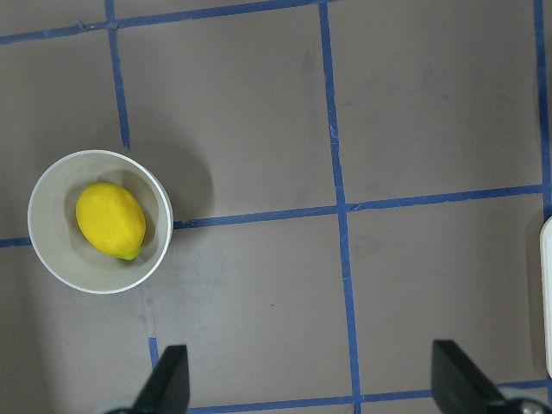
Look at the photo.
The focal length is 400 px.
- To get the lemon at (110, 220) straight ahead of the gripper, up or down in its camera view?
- up
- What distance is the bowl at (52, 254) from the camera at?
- approximately 17.0 inches
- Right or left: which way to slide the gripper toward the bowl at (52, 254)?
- left
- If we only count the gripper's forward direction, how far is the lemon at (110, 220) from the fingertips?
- approximately 10.6 inches
